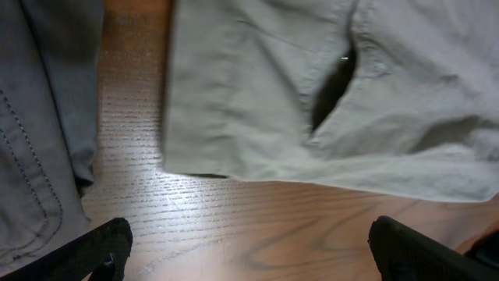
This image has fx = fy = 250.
Q: Relative to the khaki shorts located at (257,93), is the grey shorts located at (39,117) on the left or the right in the image?
A: left
Q: Moving the khaki shorts located at (257,93) so it sits at the grey shorts located at (39,117): farther from the camera, or closer to the camera?
A: closer
Q: Which vertical image direction gets the gripper lined up with the grey shorts located at (39,117)?
A: up
